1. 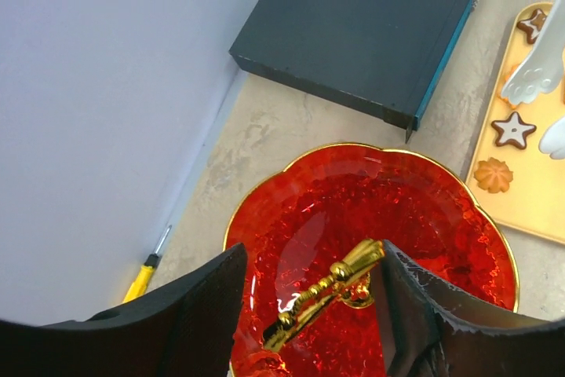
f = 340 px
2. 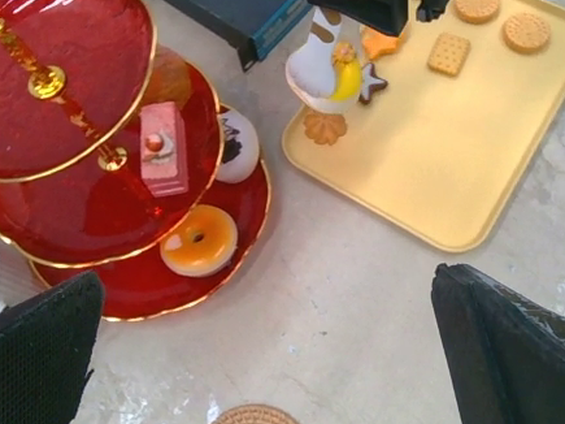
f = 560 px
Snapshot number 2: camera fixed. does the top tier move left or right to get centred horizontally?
Right.
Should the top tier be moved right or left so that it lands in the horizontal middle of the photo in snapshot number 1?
Left.
